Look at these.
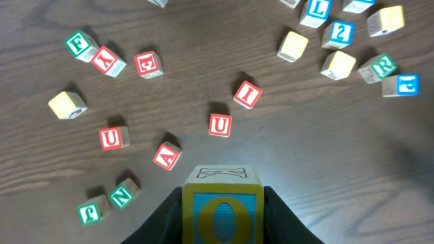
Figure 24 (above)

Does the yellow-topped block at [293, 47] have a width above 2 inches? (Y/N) N
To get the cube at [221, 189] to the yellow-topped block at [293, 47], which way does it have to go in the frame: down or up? up
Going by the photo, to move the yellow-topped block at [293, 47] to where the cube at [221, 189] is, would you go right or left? left
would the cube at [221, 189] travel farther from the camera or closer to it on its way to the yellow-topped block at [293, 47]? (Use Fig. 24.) farther
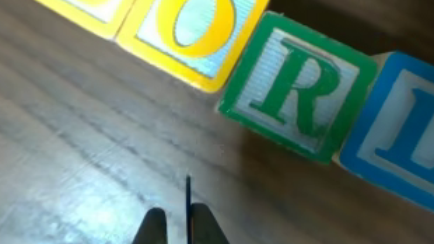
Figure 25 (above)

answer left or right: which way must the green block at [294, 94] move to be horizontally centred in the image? left
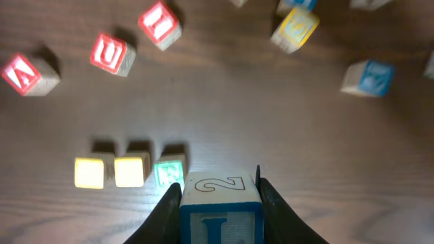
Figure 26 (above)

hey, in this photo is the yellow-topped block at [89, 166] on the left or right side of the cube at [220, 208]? left
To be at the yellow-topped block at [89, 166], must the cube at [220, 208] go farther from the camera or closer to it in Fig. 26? farther
